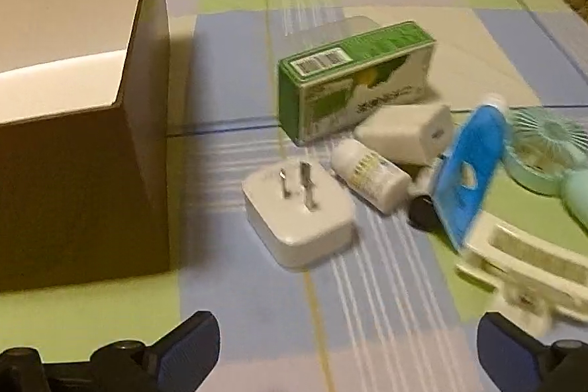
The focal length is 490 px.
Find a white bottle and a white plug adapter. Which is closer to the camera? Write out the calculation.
White bottle: at (364, 171), depth ≈ 29.9 cm
White plug adapter: at (302, 212), depth ≈ 26.9 cm
Depths: 26.9 < 29.9
Answer: white plug adapter
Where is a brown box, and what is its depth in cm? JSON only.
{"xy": [0, 93], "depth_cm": 33.5}
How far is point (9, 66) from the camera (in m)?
0.344
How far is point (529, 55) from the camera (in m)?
0.454
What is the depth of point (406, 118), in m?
0.309
